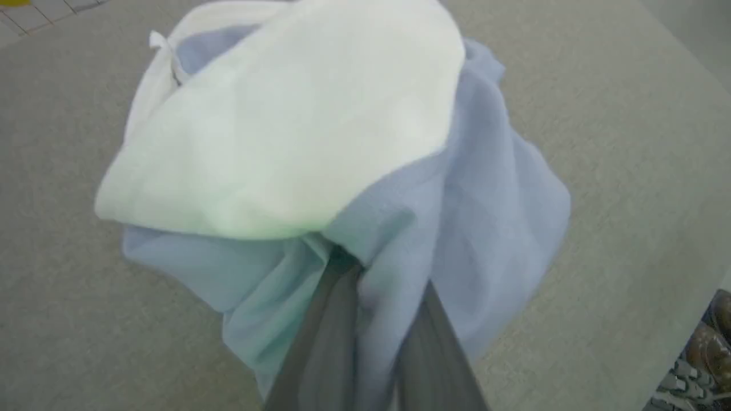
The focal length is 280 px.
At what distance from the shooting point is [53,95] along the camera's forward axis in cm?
16.6

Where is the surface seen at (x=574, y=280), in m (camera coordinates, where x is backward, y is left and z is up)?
(-0.175, -0.136, -0.056)

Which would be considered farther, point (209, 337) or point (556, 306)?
point (556, 306)

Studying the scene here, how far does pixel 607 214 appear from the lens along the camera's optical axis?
193 millimetres

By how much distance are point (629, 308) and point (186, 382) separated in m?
0.266

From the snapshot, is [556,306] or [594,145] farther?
[594,145]

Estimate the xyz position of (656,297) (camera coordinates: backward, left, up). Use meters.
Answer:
(-0.184, -0.205, -0.073)

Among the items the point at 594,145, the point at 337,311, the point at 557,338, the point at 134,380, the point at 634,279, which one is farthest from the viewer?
the point at 594,145

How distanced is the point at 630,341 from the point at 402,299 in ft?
0.686

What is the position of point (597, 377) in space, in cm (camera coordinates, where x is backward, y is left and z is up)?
(-16.2, -14.4, -11.3)

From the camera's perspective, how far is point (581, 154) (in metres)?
0.203

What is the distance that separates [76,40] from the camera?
18.5 centimetres

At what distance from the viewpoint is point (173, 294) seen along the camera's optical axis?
0.136m

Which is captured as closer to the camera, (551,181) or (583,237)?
(551,181)

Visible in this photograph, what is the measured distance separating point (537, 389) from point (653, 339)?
9.9 cm

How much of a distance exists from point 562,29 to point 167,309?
0.370m

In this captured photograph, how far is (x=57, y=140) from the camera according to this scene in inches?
6.10

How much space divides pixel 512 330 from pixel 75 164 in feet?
0.882

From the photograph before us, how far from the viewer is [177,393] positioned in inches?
4.87

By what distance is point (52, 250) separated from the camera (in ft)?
0.440

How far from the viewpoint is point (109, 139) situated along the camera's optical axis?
0.158 meters

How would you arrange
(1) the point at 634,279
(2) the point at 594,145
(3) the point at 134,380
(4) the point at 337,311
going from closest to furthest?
1. (4) the point at 337,311
2. (3) the point at 134,380
3. (1) the point at 634,279
4. (2) the point at 594,145

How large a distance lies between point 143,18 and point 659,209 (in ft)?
1.359
